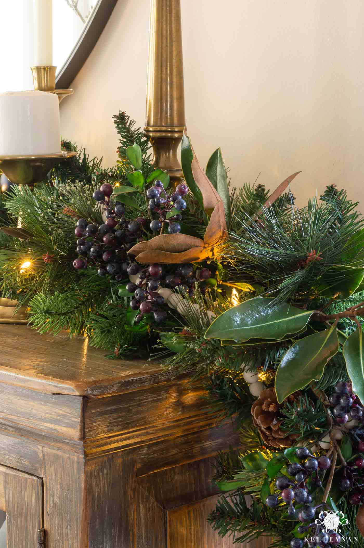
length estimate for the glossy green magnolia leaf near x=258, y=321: 10.1 cm
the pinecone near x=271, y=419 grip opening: 5.1 cm
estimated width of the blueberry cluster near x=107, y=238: 7.0 cm
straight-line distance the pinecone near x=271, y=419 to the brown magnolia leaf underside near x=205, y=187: 26.0 cm
